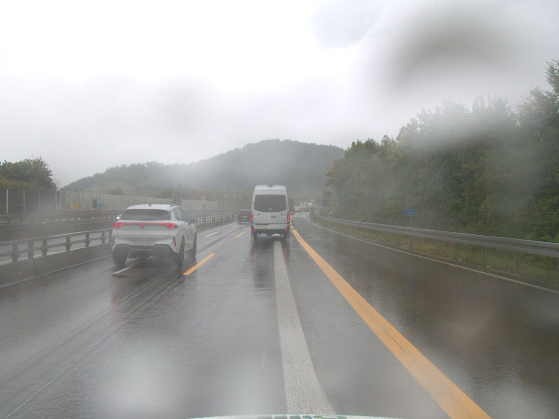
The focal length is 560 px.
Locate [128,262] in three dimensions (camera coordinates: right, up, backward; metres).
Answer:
(-3.71, -1.25, -13.82)

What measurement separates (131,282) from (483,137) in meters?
19.9

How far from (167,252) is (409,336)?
8.33 metres

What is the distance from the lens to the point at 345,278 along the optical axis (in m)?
12.7

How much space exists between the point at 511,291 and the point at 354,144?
5888 centimetres

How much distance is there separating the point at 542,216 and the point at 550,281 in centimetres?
843

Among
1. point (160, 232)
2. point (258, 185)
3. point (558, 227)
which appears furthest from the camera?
point (258, 185)

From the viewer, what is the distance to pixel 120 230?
13776 mm

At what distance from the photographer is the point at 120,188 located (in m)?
14.0

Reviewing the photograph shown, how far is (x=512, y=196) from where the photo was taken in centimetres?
2278

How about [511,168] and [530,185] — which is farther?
[511,168]

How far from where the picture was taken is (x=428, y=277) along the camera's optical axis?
77.2 ft

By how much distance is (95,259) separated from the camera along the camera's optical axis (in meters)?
13.7

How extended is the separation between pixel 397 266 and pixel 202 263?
1060 centimetres

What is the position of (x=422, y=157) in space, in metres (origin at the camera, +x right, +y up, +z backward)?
(8.97, 3.08, -35.41)

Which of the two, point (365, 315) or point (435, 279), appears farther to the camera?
point (435, 279)

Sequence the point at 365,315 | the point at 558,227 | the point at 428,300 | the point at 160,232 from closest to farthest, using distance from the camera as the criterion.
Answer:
the point at 365,315 → the point at 160,232 → the point at 558,227 → the point at 428,300

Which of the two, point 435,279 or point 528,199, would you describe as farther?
point 435,279

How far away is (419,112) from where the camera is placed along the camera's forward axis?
31551 mm

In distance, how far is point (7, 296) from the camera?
10.1 meters

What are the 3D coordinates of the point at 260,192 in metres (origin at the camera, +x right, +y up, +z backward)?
(-0.94, 0.78, -27.44)

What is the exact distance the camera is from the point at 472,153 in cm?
2642

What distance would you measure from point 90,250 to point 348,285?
8.02m
